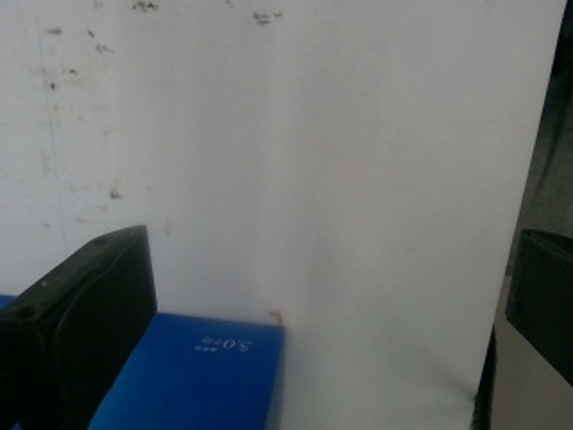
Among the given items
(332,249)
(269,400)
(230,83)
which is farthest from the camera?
(332,249)

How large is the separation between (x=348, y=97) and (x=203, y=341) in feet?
0.576

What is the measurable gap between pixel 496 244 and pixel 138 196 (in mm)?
231

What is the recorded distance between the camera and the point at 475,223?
238mm

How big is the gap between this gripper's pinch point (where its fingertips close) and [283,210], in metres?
0.136

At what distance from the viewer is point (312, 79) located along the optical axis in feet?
0.738

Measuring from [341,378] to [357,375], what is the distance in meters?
0.012

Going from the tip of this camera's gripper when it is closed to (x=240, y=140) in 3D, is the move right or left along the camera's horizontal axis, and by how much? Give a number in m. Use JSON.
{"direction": "left", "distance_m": 0.039}

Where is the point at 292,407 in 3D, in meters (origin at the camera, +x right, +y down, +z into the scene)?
(0.005, 0.144, 0.289)

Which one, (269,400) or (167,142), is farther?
(167,142)

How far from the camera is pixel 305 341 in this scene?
0.273 metres

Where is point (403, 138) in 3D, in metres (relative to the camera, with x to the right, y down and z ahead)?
(0.069, -0.045, 0.228)

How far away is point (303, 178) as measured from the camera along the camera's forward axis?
0.791 ft

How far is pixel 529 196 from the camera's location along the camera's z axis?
340mm

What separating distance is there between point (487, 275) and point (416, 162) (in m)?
0.088

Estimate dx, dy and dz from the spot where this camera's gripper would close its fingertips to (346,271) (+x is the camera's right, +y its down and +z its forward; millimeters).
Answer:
(29, 29, 142)

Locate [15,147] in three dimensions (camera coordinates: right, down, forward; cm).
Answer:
(-17.9, -4.4, 25.6)

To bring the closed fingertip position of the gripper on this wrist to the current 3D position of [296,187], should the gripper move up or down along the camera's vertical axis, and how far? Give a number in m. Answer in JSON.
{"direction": "up", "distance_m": 0.025}

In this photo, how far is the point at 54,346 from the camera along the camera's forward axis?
0.062 meters

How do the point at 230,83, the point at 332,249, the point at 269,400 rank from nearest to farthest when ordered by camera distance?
the point at 269,400 → the point at 230,83 → the point at 332,249

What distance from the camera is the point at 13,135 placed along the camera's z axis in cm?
25.4

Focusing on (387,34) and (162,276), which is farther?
(162,276)

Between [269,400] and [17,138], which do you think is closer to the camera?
[269,400]

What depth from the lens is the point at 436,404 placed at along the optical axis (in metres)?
0.277

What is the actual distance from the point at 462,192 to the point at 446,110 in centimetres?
5.0

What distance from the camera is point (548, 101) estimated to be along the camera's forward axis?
34.9cm

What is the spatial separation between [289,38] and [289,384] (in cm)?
23.3
